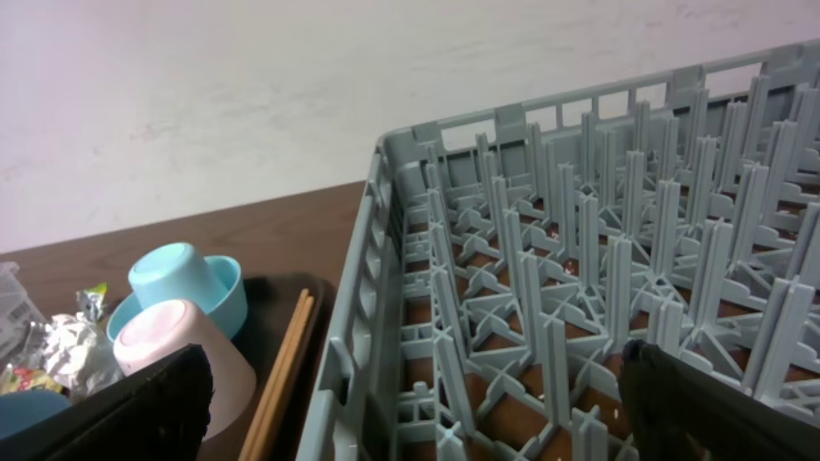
| lateral correction for the large grey plastic dishwasher rack at pixel (721, 191) | right |
| gripper advance to level with the large grey plastic dishwasher rack at pixel (721, 191) (cm) | 29.5 |
